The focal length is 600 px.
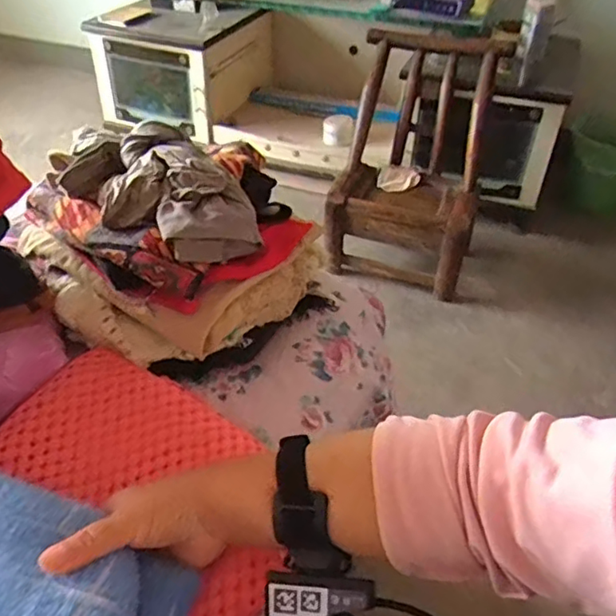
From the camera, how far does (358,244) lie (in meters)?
1.504

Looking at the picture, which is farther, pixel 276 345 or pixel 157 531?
pixel 276 345

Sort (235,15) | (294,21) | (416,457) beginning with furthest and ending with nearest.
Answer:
(294,21), (235,15), (416,457)

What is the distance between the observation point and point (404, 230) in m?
1.441

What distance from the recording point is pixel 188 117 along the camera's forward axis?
1.919 m

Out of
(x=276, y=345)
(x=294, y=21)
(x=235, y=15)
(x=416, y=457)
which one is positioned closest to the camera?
(x=416, y=457)

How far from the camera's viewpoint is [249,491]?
38.9 cm

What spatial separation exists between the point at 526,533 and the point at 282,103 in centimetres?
195.1

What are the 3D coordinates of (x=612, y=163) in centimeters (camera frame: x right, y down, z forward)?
(82.0, -39.0, 160.5)

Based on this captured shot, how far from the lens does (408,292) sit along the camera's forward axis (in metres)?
1.508

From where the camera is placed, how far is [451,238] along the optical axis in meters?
1.399

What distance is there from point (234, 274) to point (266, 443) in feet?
0.504

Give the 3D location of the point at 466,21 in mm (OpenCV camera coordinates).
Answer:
(396, -716, 1488)

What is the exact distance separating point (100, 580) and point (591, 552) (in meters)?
0.269

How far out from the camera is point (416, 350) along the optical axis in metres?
1.395

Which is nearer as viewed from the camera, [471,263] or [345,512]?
[345,512]

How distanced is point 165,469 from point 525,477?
28.2 cm

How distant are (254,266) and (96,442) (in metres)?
0.207

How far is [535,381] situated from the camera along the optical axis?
4.177 ft

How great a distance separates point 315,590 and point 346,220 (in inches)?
45.66

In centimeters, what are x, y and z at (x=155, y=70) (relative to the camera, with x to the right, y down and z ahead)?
(-48.7, -76.1, 190.9)

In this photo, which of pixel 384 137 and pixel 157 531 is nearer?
pixel 157 531

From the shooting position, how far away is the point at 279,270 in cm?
57.7
